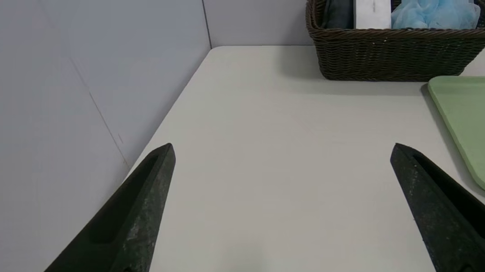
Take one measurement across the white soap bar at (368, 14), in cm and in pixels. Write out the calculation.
Real size ≈ 6.2 cm
Edges: (354, 14), (390, 14)
Size in pixels = 390 - 354 = 36 px
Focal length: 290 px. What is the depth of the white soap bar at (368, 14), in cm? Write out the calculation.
Distance = focal length * real size / size in pixels = 290 * 6.2 / 36 = 49.9 cm
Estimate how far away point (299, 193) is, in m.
0.341
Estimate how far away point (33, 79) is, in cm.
25.8
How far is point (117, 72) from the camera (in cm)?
37.1
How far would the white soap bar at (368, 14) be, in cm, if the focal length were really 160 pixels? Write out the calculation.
Distance = focal length * real size / size in pixels = 160 * 6.2 / 36 = 27.6 cm
